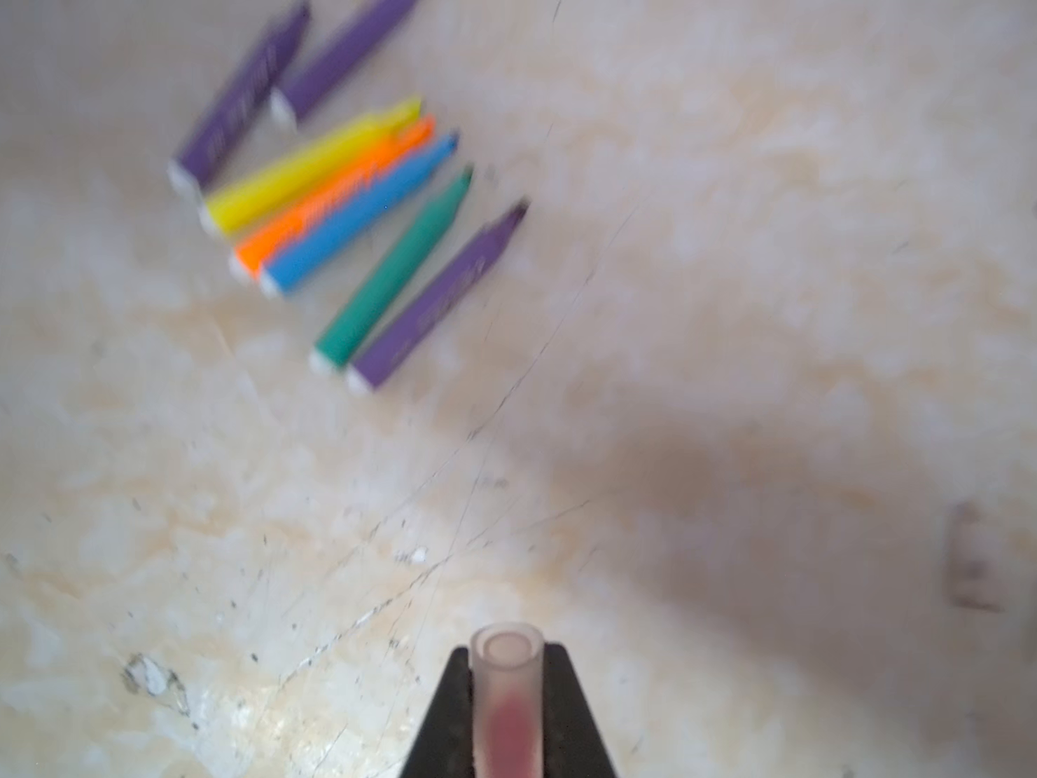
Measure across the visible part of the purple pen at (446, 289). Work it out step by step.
Actual span ≈ 12.8 cm
Edges: (351, 389), (528, 205)
Span in the image = √((528 − 351)² + (389 − 205)²) = 255 px
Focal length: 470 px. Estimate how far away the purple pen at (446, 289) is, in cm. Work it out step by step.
Depth = focal length × actual span ÷ span in the image = 470 × 12.8 ÷ 255 = 23.6 cm
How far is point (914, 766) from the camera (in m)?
0.204
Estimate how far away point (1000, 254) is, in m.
0.259
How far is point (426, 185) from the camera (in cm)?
25.4
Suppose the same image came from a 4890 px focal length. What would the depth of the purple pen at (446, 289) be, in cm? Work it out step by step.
Depth = focal length × actual span ÷ span in the image = 4890 × 12.8 ÷ 255 = 245.5 cm
